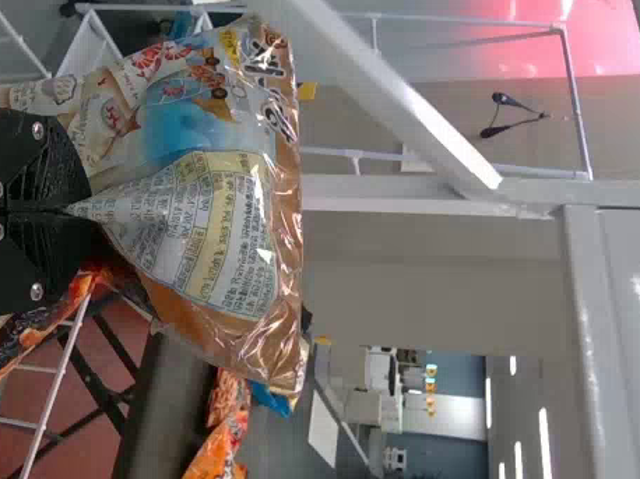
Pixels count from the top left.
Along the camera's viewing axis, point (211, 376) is 121 cm out.
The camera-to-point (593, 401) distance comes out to 23 cm.
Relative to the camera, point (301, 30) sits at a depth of 20 cm.
